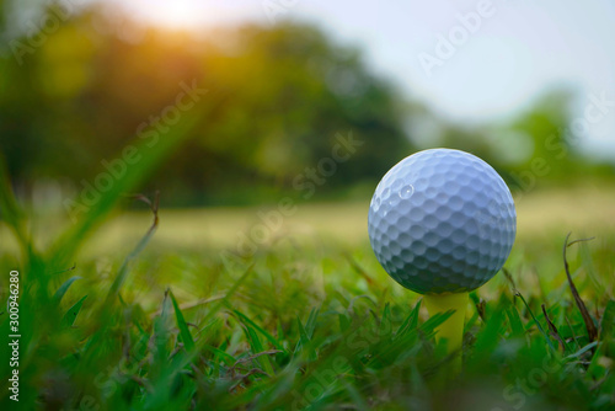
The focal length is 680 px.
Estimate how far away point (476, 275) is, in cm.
19.3
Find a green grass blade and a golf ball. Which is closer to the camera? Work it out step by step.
Green grass blade: at (121, 188), depth ≈ 13.6 cm
Golf ball: at (442, 222), depth ≈ 19.5 cm
Compare the depths: 13.6 < 19.5
Answer: green grass blade
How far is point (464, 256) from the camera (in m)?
0.19
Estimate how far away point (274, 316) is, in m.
0.23
